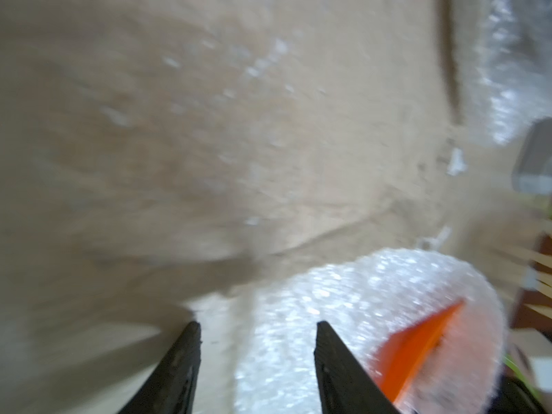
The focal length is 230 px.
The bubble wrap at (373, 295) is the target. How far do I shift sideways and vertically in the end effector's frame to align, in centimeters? Right 7.7 cm, down 3.3 cm.
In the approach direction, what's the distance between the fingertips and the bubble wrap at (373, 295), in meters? About 0.051 m.
